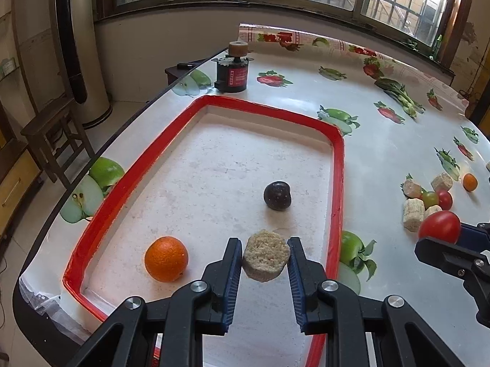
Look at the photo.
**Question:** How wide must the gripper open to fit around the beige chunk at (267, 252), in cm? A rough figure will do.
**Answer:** 2 cm

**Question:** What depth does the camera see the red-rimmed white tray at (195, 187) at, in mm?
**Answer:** 225 mm

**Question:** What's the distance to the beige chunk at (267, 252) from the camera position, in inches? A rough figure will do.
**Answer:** 4 in

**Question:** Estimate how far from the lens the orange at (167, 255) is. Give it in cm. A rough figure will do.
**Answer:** 14 cm

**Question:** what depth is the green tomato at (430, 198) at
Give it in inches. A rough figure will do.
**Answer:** 9 in

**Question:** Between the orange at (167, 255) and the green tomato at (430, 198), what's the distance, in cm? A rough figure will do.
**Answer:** 31 cm

